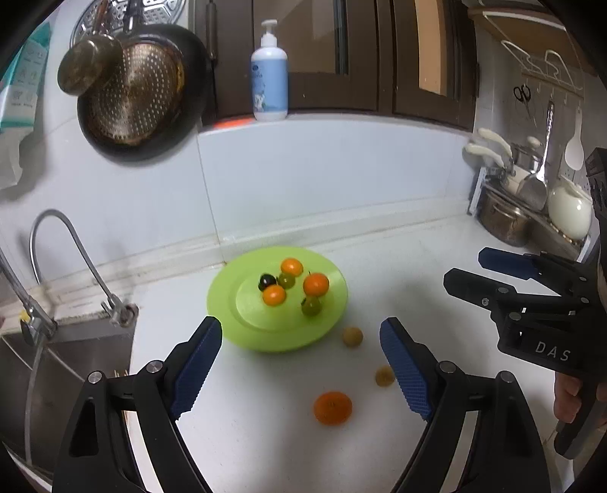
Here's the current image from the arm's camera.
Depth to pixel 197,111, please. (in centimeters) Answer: 26.0 cm.
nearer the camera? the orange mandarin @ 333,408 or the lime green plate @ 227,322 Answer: The orange mandarin.
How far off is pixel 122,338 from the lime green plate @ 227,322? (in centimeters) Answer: 21.2 cm.
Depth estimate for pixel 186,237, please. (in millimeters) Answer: 395 mm.
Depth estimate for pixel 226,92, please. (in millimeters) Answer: 318 mm.
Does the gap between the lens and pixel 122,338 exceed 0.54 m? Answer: Nope.
